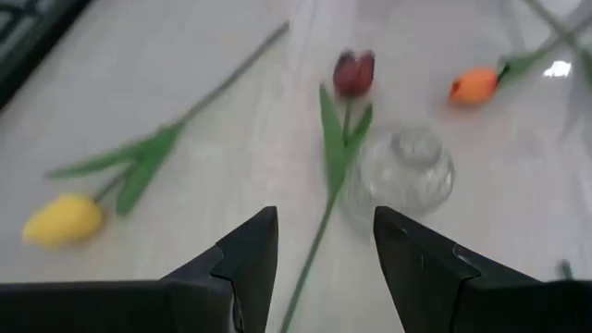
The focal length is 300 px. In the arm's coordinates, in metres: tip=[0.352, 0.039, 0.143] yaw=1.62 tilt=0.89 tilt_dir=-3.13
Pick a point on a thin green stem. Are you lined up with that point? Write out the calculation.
Thin green stem: pixel (297, 292)
Going straight down, the gripper lands at: (305, 289)
Offset right in the picture ≈ -0.007 m
Offset up in the picture ≈ -0.003 m
Picture right, in the arm's axes = (cos(yaw), sin(yaw)) = (cos(1.62), sin(1.62)) = (-0.049, 0.999)
Picture up, in the arm's axes = (-sin(yaw), cos(yaw)) = (-0.999, -0.049)
Move = offset right · picture right + offset up · picture up = -0.007 · (-0.049, 0.999) + (-0.003) · (-0.999, -0.049) = (0.003, -0.007) m
Goal = tip + move = (0.352, 0.039) + (0.003, -0.007) = (0.355, 0.032) m
Length of the move = √(0.003² + (-0.007)²) = 0.008 m
Lined up (within 0.02 m)? 0.008 < 0.02, so yes
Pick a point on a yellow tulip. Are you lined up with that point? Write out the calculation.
Yellow tulip: pixel (68, 220)
Going straight down, the gripper lands at: (305, 289)
Offset right in the picture ≈ -0.178 m
Offset up in the picture ≈ 0.042 m
Picture right, in the arm's axes = (cos(yaw), sin(yaw)) = (cos(1.62), sin(1.62)) = (-0.049, 0.999)
Picture up, in the arm's axes = (-sin(yaw), cos(yaw)) = (-0.999, -0.049)
Move = offset right · picture right + offset up · picture up = -0.178 · (-0.049, 0.999) + 0.042 · (-0.999, -0.049) = (-0.033, -0.180) m
Goal = tip + move = (0.352, 0.039) + (-0.033, -0.180) = (0.319, -0.141) m
Length of the move = √((-0.033)² + (-0.180)²) = 0.183 m
Lined up (within 0.02 m)? 0.183 ≥ 0.02, so no
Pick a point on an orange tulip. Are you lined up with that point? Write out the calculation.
Orange tulip: pixel (475, 82)
Going straight down, the gripper lands at: (305, 289)
Offset right in the picture ≈ 0.164 m
Offset up in the picture ≈ 0.179 m
Picture right, in the arm's axes = (cos(yaw), sin(yaw)) = (cos(1.62), sin(1.62)) = (-0.049, 0.999)
Picture up, in the arm's axes = (-sin(yaw), cos(yaw)) = (-0.999, -0.049)
Move = offset right · picture right + offset up · picture up = 0.164 · (-0.049, 0.999) + 0.179 · (-0.999, -0.049) = (-0.187, 0.155) m
Goal = tip + move = (0.352, 0.039) + (-0.187, 0.155) = (0.165, 0.194) m
Length of the move = √((-0.187)² + 0.155²) = 0.243 m
Lined up (within 0.02 m)? 0.243 ≥ 0.02, so no
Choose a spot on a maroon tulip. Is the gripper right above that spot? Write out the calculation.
Maroon tulip: pixel (354, 68)
Going straight down, the gripper lands at: (305, 289)
Offset right in the picture ≈ 0.046 m
Offset up in the picture ≈ 0.191 m
Picture right, in the arm's axes = (cos(yaw), sin(yaw)) = (cos(1.62), sin(1.62)) = (-0.049, 0.999)
Picture up, in the arm's axes = (-sin(yaw), cos(yaw)) = (-0.999, -0.049)
Move = offset right · picture right + offset up · picture up = 0.046 · (-0.049, 0.999) + 0.191 · (-0.999, -0.049) = (-0.193, 0.037) m
Goal = tip + move = (0.352, 0.039) + (-0.193, 0.037) = (0.159, 0.076) m
Length of the move = √((-0.193)² + 0.037²) = 0.197 m
Lined up (within 0.02 m)? 0.197 ≥ 0.02, so no
